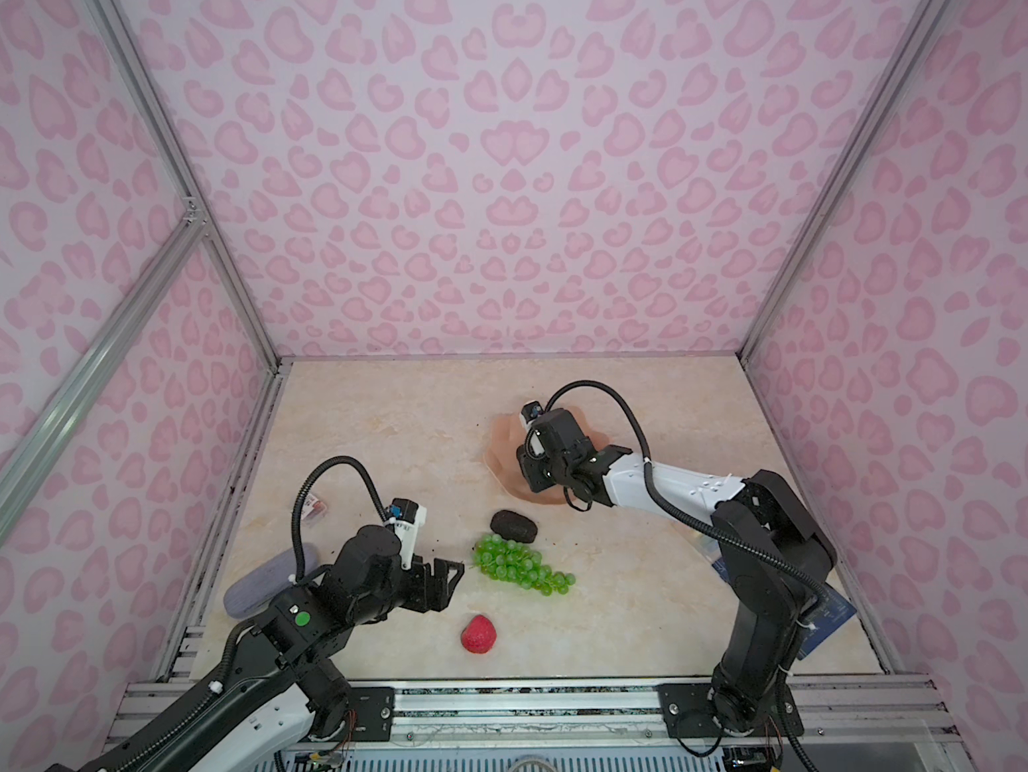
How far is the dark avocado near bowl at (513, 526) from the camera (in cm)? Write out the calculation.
True size ≈ 8.7 cm
Endpoints: (490, 518), (536, 533)
Size in the image = √((536 − 490)² + (533 − 518)²) = 48 px
Focal length ≈ 500 px
Distance = focal length × true size ÷ size in the image = 500 × 8.7 ÷ 48 = 90.6 cm
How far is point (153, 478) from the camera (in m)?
0.851
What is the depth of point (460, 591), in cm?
87.0
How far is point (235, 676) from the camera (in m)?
0.493
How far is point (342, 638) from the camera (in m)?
0.561
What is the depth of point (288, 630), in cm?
53.0
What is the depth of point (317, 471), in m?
0.581
